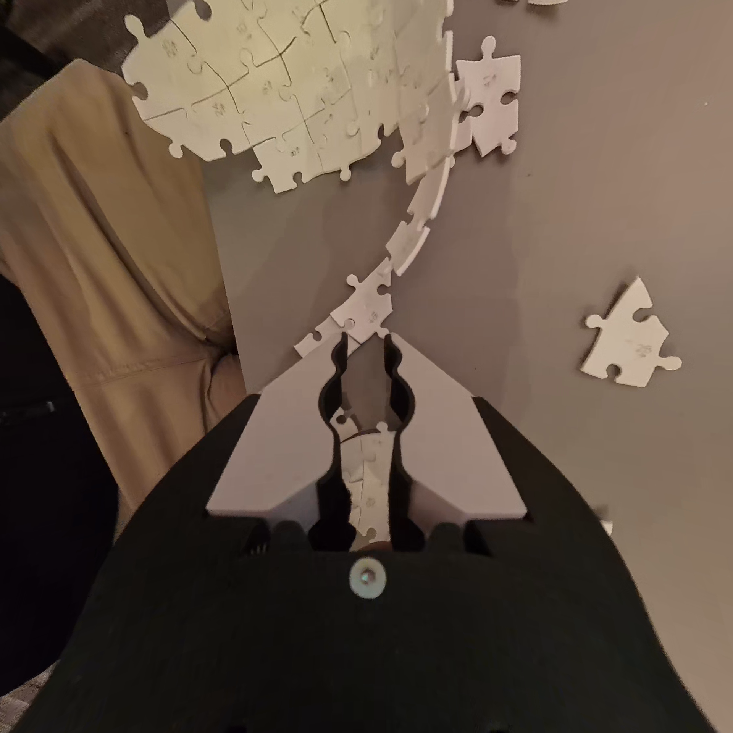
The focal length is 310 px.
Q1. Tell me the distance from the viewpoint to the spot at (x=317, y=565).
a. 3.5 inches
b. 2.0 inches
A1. b

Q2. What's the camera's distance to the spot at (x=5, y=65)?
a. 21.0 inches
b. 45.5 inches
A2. b

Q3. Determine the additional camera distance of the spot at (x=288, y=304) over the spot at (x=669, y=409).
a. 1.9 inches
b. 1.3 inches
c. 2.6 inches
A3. a

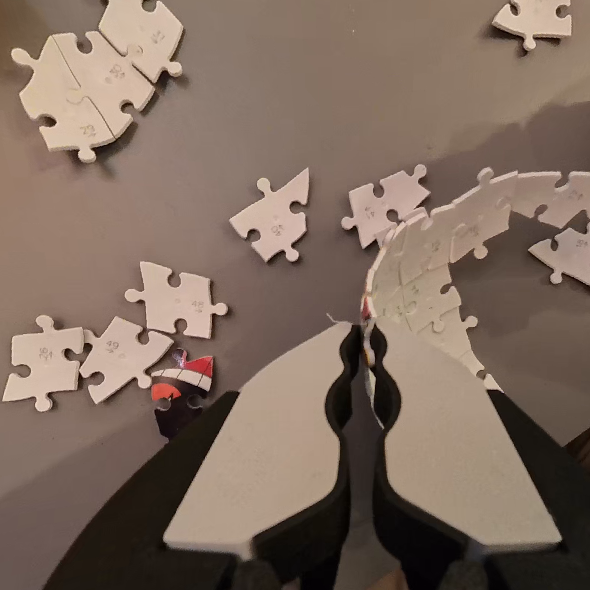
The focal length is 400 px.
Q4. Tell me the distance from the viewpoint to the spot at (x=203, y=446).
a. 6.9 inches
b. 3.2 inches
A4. b

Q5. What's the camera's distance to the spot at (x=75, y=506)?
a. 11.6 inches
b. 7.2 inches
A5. b

